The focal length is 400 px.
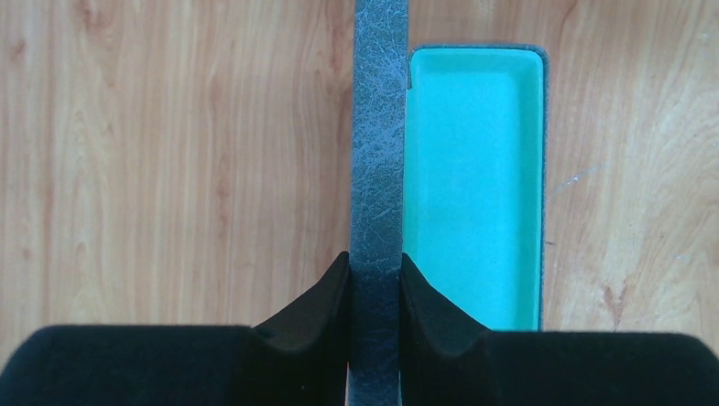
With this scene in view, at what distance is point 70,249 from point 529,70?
12.98 inches

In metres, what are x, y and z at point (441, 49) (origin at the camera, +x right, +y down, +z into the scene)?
(0.038, -0.072, 0.185)

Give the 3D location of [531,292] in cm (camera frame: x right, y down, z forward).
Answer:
(8.6, 4.5, 19.3)

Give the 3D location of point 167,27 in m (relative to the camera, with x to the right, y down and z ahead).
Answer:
(-0.125, -0.114, 0.262)

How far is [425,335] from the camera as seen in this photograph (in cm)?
7.2

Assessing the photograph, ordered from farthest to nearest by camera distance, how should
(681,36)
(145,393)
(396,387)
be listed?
(681,36)
(396,387)
(145,393)

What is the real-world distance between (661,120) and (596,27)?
57mm

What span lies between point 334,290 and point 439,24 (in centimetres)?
17.4

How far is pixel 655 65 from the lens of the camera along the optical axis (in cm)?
19.1

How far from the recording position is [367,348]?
11.7 cm

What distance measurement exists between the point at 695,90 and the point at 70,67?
0.383 meters

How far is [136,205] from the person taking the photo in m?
0.279

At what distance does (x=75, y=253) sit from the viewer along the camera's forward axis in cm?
29.7

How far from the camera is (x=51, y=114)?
293mm

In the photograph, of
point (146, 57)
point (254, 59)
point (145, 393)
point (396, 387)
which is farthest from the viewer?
point (146, 57)

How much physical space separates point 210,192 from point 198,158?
2.4 centimetres

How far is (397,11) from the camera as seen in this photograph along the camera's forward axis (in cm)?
11.8

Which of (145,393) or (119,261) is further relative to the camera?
(119,261)

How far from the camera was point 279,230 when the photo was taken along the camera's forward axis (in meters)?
0.252

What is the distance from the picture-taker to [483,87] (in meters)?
0.190

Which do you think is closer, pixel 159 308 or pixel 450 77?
pixel 450 77

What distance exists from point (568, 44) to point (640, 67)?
0.037 m
